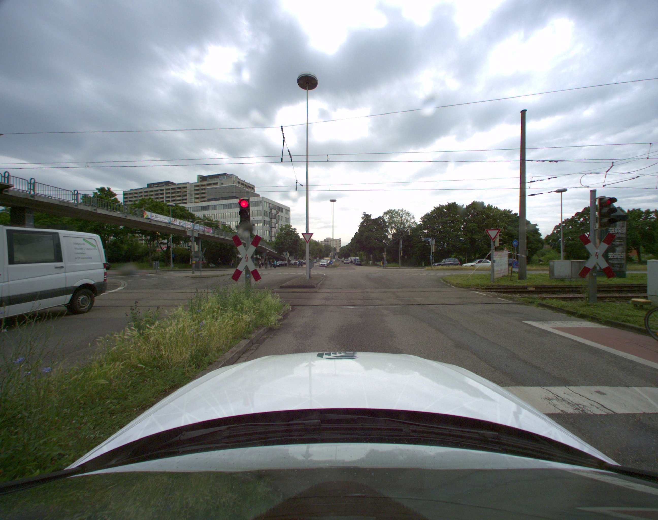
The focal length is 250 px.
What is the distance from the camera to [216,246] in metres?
51.8

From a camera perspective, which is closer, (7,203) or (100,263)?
(100,263)

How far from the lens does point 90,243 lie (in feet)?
24.5

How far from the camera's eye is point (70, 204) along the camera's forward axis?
19244 mm

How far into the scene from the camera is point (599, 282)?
1470 cm

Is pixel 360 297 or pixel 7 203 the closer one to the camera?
pixel 360 297

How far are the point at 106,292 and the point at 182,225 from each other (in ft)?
90.8

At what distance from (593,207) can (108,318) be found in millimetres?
76674

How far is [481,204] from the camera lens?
174ft

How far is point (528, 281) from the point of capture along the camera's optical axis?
15.2 meters

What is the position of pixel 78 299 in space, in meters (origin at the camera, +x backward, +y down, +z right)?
(-6.92, 1.13, -7.19)

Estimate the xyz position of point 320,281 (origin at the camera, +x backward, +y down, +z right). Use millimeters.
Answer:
(-16391, 1512, -874)

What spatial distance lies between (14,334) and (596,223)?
27450 millimetres

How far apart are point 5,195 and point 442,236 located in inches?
2189

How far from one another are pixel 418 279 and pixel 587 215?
5974 centimetres

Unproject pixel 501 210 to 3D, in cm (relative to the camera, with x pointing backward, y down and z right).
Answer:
(-5451, -1060, 3711)

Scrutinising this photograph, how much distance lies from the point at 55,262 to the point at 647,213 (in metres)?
87.1

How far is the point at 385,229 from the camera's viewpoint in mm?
65511

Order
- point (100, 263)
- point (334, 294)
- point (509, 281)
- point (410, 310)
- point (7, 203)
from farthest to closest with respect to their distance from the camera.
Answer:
1. point (7, 203)
2. point (509, 281)
3. point (334, 294)
4. point (100, 263)
5. point (410, 310)

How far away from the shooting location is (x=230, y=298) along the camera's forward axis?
518 centimetres

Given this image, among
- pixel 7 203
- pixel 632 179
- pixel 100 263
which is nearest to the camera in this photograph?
pixel 100 263

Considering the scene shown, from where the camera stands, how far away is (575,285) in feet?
47.6

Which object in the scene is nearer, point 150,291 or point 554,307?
point 554,307
